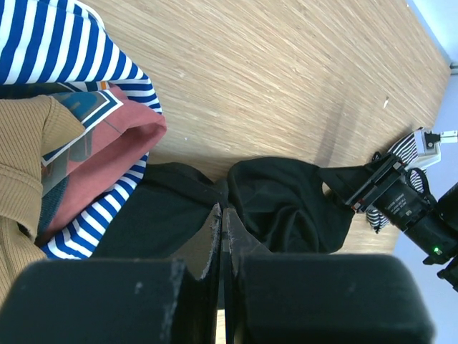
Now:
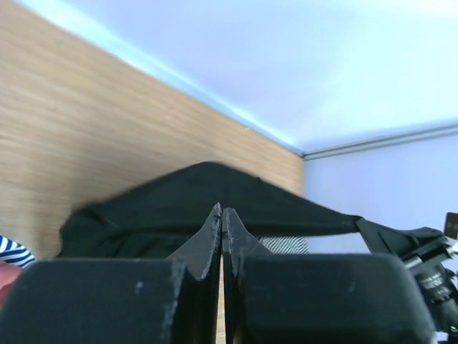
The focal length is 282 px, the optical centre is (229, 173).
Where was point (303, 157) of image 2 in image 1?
[450, 68]
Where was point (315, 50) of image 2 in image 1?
out of view
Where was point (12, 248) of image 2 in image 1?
[137, 78]
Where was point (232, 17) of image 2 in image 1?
out of view
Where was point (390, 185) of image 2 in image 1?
out of view
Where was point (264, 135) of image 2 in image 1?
[423, 21]
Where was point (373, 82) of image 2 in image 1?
out of view
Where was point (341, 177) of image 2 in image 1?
out of view
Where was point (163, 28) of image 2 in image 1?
out of view
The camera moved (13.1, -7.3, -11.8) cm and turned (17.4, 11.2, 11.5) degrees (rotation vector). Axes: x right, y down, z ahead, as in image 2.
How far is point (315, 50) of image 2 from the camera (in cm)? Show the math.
In image 1: out of view, so can't triangulate
Depth ≈ 53.6 cm
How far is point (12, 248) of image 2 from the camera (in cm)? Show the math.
In image 1: (137, 78)
Lens distortion: small
Corrected for the turn = (137, 78) rotated by (-17.4, -11.2, -11.5) degrees = (67, 189)
Parallax in y = 189 - 248 = -59 px
Pixels from centre = 189 - 173 = 16 px
Depth = (focal length × move down - pixels from centre × move ahead) / parallax = (282 × (-7.3) - 16 × (-11.8)) / (-59) = (-2058.6 - (-188.8)) / (-59) = -1869.8 / (-59) = 31.7 cm
